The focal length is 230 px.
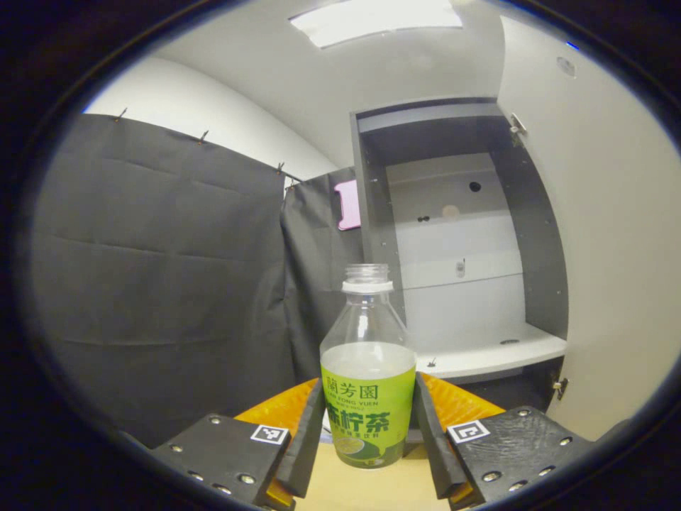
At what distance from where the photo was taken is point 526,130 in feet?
0.91

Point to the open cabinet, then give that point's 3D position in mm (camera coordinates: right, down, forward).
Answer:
(463,248), at (364, -24, 605)

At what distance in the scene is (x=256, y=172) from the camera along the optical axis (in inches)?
55.90

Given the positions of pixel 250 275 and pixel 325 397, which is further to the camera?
pixel 250 275

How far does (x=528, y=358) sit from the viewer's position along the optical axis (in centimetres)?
27.5

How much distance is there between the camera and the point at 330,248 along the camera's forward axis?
4.203ft

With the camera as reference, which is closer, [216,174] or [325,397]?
[325,397]

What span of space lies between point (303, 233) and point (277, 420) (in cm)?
132.3

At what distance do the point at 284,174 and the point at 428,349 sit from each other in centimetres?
173.8

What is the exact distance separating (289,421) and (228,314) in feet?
3.46

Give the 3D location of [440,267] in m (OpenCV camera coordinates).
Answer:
(0.296, 0.039, 0.625)

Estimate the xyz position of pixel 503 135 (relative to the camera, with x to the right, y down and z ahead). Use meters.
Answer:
(0.428, -0.376, 0.415)

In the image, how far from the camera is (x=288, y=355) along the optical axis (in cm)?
112.9

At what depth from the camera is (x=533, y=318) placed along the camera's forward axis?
426 mm

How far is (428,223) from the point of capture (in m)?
0.66

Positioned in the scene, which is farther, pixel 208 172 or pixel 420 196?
pixel 208 172

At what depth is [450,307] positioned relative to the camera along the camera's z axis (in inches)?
23.46

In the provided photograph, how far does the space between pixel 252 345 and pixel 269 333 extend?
12.7 centimetres
